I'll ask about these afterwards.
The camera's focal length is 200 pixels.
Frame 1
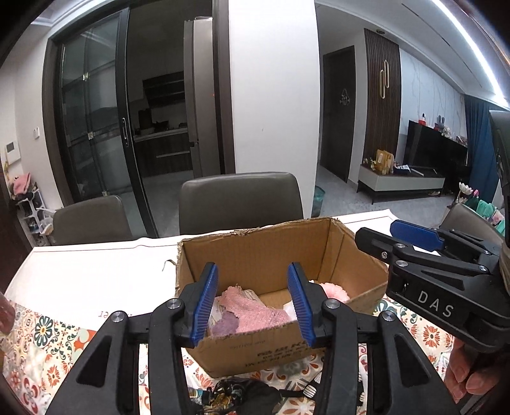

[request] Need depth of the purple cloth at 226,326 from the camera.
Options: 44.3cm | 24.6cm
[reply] 24.6cm
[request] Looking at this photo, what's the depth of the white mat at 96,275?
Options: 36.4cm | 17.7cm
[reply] 36.4cm
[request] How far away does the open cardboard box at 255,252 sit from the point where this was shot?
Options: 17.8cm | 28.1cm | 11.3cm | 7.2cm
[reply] 28.1cm
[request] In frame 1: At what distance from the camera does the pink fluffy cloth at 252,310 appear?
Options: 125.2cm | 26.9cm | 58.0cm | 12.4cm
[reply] 26.9cm
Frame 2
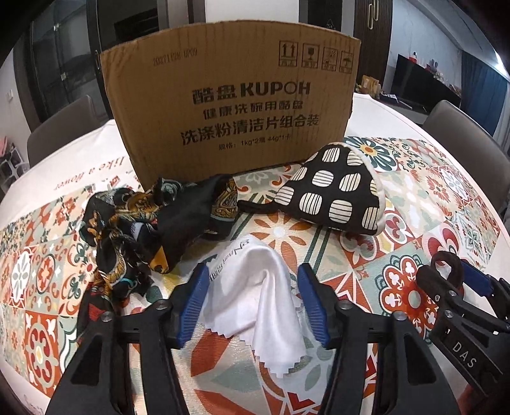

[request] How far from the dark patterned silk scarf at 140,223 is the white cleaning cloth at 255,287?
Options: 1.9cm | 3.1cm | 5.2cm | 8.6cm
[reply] 8.6cm
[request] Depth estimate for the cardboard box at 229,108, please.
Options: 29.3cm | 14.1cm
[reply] 14.1cm
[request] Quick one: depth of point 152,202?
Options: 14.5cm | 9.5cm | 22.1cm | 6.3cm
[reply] 14.5cm
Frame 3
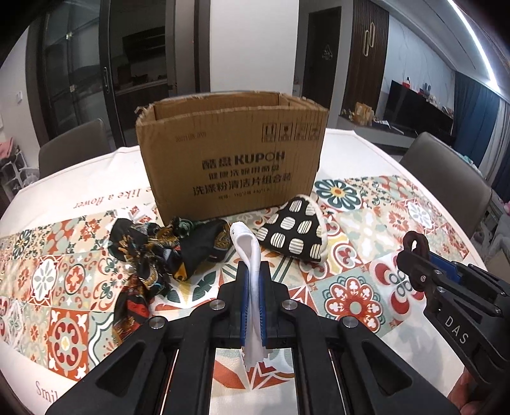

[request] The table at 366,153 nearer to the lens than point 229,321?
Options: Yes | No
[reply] No
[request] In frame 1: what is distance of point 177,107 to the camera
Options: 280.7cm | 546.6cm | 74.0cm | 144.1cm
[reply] 280.7cm
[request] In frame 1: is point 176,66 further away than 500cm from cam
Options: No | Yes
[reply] No
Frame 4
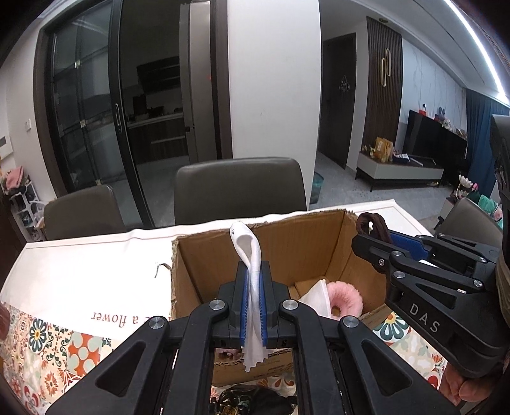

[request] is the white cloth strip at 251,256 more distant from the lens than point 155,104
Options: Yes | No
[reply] No
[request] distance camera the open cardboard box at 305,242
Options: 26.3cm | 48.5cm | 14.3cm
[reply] 26.3cm
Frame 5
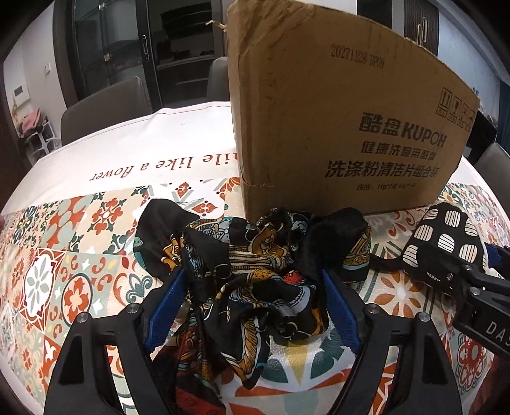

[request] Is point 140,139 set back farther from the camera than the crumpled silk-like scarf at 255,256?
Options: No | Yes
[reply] Yes
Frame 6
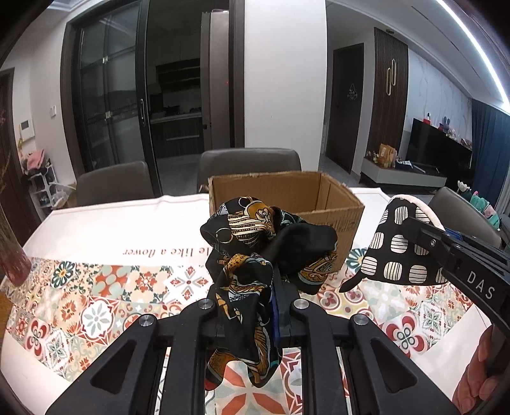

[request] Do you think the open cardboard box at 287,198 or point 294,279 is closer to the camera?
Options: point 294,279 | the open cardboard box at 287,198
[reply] point 294,279
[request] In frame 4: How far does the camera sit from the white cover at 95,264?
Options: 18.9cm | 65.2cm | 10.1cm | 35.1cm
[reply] 35.1cm
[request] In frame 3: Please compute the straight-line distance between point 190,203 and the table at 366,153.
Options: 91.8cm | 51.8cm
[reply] 51.8cm
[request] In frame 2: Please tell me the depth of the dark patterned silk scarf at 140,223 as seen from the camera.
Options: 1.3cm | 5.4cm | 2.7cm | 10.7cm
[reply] 10.7cm
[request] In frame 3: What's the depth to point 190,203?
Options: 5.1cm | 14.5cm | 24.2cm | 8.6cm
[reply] 24.2cm
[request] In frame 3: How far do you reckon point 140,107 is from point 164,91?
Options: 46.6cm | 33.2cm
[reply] 46.6cm
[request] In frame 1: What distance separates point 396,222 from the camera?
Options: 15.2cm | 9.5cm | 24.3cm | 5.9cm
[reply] 15.2cm
